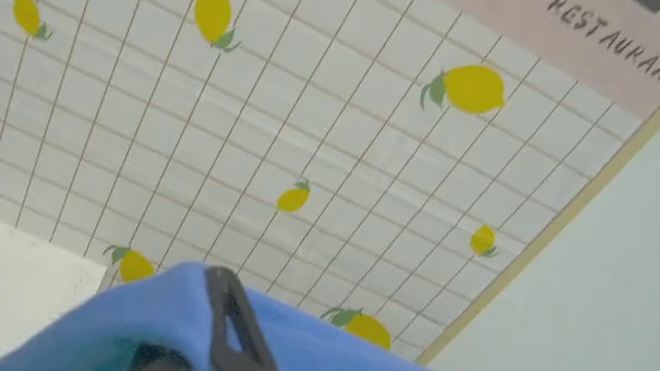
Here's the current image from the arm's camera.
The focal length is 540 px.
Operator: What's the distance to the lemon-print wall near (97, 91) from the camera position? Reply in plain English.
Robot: Close to 57.9cm.
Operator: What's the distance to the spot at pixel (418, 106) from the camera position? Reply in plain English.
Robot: Close to 64.5cm.
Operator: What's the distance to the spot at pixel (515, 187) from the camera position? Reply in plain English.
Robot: Close to 70.7cm.
